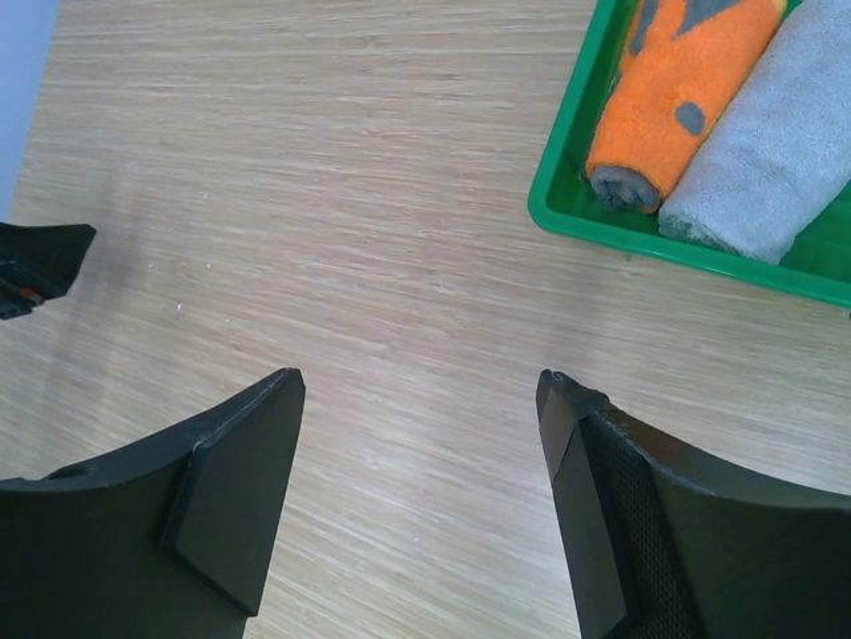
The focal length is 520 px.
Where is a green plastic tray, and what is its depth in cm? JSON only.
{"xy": [560, 176], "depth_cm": 32.0}
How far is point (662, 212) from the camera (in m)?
0.30
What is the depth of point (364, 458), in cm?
41.2
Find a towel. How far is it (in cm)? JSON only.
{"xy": [693, 49], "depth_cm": 28.4}
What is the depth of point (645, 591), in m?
0.08
